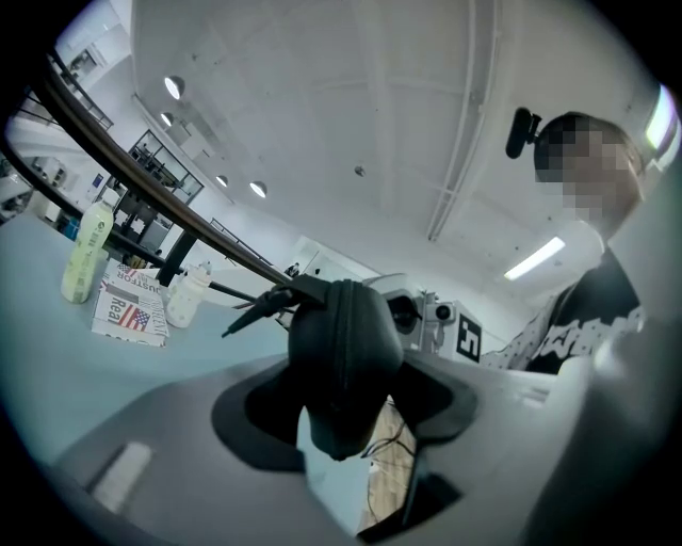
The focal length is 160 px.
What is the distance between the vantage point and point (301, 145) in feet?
10.43

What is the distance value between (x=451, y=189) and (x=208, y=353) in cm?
321.7

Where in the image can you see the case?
[342, 347]

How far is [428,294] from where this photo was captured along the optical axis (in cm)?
20.2

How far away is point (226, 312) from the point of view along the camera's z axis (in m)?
0.60

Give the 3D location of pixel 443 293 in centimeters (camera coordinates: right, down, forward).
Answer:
(213.1, 45.2, 314.8)

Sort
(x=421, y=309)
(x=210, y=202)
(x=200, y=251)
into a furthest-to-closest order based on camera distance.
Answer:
(x=210, y=202), (x=200, y=251), (x=421, y=309)

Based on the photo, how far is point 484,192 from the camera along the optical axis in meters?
1.86

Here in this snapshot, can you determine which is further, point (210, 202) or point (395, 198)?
point (210, 202)

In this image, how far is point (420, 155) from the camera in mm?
2122

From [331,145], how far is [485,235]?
3.56 meters

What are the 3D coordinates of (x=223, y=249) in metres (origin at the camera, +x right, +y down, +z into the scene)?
(-0.554, -0.109, 0.626)

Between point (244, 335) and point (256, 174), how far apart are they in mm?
6126

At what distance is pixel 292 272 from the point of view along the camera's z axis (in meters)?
5.12

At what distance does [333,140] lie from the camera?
2721 mm

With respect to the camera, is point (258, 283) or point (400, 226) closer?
point (258, 283)

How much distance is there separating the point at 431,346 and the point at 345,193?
451.8cm

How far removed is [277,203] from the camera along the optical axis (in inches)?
199.62
